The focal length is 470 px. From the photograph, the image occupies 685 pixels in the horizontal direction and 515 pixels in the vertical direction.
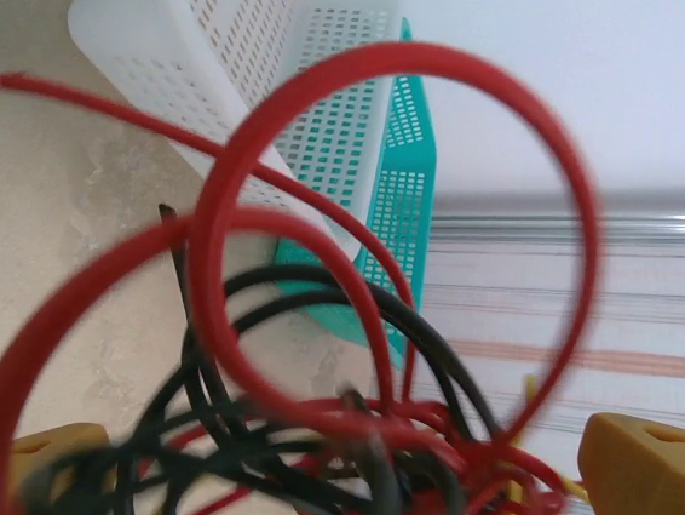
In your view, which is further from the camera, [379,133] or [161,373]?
[379,133]

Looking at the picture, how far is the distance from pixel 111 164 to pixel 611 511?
291mm

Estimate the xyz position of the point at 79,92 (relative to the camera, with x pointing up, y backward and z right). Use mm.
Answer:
(88, -249, -141)

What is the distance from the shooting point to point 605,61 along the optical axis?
64.4 cm

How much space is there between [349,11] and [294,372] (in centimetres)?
39.1

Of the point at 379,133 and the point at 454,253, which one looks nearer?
the point at 379,133

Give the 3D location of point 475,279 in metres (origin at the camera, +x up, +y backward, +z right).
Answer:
(-0.042, -0.901, 0.252)

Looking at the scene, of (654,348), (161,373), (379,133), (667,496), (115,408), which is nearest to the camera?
(667,496)

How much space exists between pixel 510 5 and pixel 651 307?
1.764 ft

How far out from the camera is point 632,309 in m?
0.794

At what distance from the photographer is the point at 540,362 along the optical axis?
79.9cm

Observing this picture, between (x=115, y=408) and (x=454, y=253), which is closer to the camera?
(x=115, y=408)

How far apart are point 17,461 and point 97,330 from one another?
0.221 metres

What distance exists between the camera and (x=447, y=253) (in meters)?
0.941

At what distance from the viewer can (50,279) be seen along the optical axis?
0.246 m

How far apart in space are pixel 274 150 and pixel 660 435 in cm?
21.6

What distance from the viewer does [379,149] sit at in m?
0.434

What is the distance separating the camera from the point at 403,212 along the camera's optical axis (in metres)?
0.692

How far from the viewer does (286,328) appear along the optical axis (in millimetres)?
501

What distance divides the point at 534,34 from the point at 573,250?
408mm

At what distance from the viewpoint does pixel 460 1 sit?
1.997ft

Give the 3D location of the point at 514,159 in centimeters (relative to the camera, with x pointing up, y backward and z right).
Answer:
(17.6, -85.5, 31.1)

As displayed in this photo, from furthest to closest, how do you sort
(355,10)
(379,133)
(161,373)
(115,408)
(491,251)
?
(491,251), (355,10), (379,133), (161,373), (115,408)
